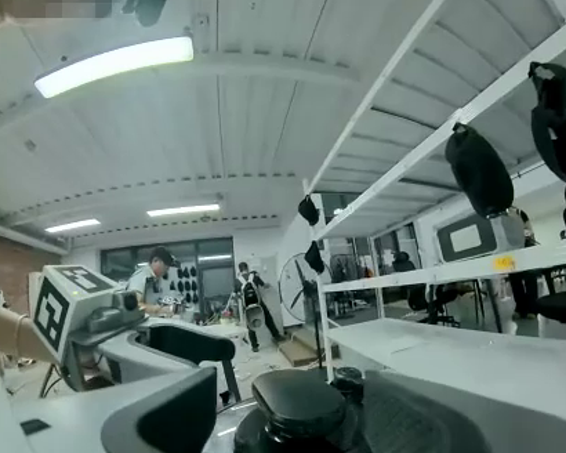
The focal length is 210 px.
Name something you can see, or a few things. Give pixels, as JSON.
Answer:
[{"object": "knob", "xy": [298, 428]}]

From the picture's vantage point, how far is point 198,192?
3563 millimetres

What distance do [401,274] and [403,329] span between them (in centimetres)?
73.8

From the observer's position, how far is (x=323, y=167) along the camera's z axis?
1.502 meters

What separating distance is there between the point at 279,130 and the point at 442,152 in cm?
216.6

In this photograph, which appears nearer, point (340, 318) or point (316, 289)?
point (316, 289)

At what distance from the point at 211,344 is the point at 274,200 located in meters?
4.235

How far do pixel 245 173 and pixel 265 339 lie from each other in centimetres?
298.5

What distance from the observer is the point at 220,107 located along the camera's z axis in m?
2.060

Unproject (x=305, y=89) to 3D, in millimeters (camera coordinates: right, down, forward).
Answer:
(216, -1383, 1984)

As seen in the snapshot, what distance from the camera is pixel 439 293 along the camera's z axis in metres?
1.960

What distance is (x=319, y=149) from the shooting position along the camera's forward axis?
115.81 inches

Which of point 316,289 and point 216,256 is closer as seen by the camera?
point 316,289

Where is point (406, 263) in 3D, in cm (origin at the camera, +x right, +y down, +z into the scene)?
(168.1, 44.3, 255.6)

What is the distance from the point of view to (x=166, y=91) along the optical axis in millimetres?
1733

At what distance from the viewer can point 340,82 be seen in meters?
1.704

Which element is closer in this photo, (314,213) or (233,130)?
(314,213)

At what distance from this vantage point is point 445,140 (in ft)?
1.835
